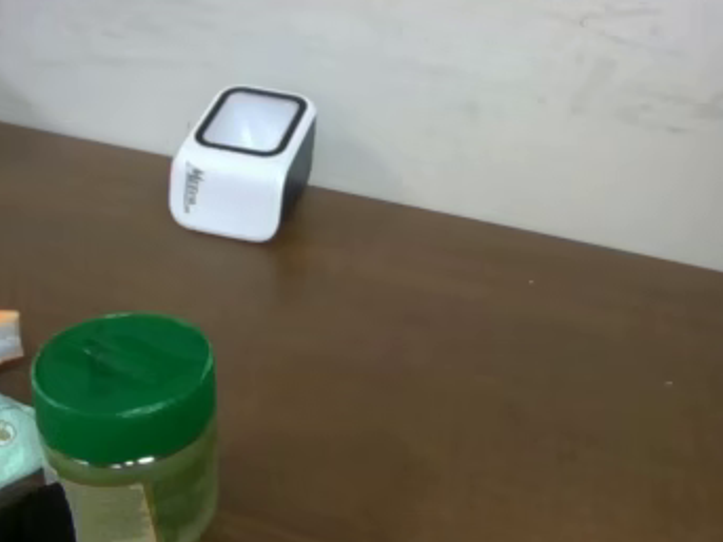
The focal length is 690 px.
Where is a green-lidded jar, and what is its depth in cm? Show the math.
Location: (123, 368)
Opposite edges: (42, 441), (212, 438)
Size in pixels = sqrt((212 - 42)^2 + (441 - 438)^2) = 170 px
True size ≈ 6.0 cm
Distance from the camera = focal length * true size / size in pixels = 690 * 6.0 / 170 = 24.4 cm
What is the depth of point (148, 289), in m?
0.47
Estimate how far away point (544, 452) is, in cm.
37.2
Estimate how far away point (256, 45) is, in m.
0.61
